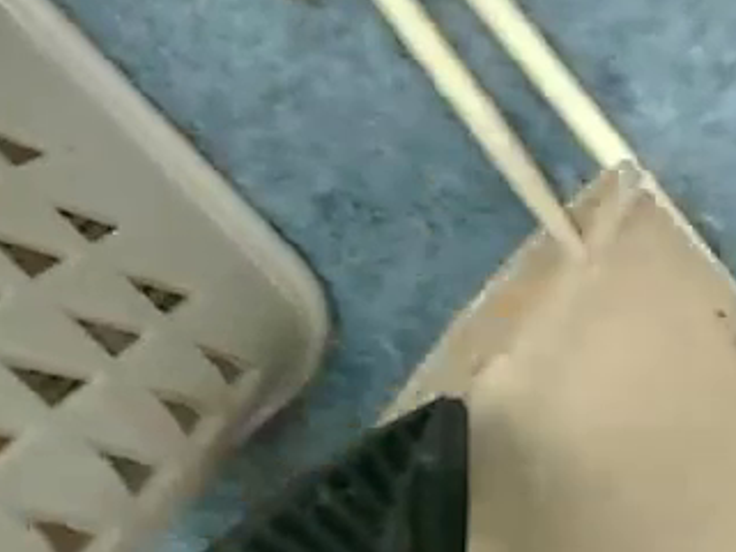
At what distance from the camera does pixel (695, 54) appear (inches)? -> 7
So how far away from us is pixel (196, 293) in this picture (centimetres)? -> 18
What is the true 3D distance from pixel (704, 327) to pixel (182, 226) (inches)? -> 4
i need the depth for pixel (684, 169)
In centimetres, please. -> 18
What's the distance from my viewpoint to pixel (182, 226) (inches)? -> 7
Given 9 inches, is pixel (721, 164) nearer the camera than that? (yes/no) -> Yes.
